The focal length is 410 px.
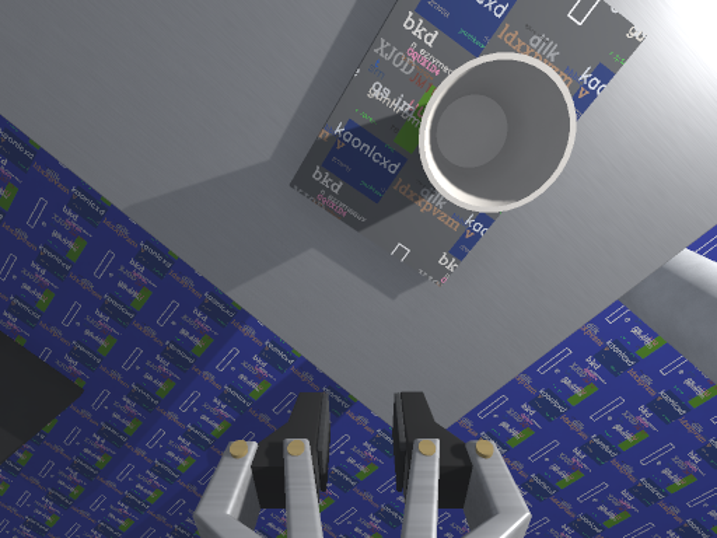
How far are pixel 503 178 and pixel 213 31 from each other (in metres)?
0.234

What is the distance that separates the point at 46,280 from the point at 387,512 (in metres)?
1.284

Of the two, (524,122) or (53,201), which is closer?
(524,122)

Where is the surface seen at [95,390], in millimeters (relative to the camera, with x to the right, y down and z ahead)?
(-849, 391, 1315)

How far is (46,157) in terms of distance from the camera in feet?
3.466

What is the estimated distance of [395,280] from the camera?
1.152 ft

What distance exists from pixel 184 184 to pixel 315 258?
0.126 meters

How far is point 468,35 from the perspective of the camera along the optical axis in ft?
0.869

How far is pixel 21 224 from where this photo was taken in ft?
3.719

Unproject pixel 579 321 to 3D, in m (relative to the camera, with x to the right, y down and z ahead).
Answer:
(0.187, 0.045, 0.346)

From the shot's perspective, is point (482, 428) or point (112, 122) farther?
point (482, 428)

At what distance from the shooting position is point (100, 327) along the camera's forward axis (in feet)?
4.022

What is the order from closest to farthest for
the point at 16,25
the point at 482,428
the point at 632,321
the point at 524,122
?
the point at 524,122 → the point at 16,25 → the point at 632,321 → the point at 482,428

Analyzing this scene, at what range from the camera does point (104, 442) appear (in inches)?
54.81

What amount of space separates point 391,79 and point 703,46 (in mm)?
207

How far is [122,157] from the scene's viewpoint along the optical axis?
33.9 cm

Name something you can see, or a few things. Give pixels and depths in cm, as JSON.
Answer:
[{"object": "cup", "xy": [497, 132], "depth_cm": 27.9}, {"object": "book", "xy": [397, 90], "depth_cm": 28.1}]

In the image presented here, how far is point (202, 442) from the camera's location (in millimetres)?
1343
